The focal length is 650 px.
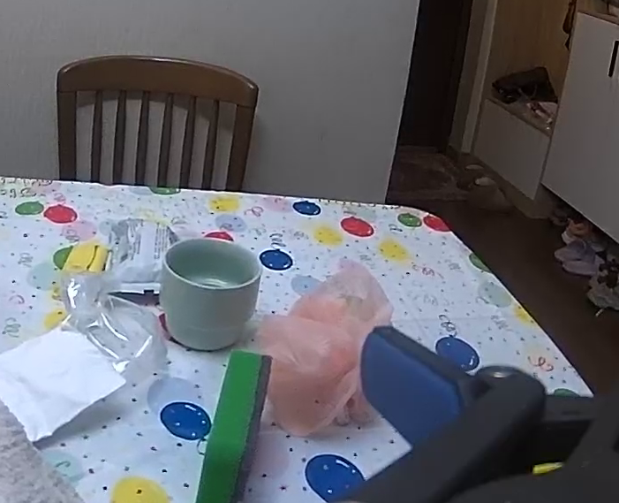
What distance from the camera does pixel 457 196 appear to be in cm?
306.0

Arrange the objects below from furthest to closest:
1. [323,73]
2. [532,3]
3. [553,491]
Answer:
[532,3]
[323,73]
[553,491]

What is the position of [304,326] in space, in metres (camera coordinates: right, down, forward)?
(-0.003, 0.057, 0.502)

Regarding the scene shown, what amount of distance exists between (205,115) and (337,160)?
377 millimetres

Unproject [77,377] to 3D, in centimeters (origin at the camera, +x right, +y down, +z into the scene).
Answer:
(-17.3, 9.9, 47.6)

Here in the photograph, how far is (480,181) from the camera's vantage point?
3.152m

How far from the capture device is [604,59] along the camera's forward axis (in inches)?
97.03

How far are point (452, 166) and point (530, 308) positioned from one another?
1.265 m

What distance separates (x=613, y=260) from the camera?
254.8cm

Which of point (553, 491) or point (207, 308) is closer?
point (553, 491)

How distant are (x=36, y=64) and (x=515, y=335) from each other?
46.87 inches

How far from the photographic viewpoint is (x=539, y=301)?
2349mm

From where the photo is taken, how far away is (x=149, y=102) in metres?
1.470

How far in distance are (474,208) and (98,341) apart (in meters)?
2.670

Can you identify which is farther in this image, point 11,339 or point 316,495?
point 11,339

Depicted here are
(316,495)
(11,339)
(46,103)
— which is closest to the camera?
(316,495)

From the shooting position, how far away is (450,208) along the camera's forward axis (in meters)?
2.944

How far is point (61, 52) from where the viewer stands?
1.368m

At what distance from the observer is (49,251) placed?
686 mm

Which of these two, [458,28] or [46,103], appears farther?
[458,28]

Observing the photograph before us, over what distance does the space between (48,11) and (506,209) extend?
231.4cm

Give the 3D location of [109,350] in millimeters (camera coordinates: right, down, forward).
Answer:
(-157, 81, 508)

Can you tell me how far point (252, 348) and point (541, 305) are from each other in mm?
1946
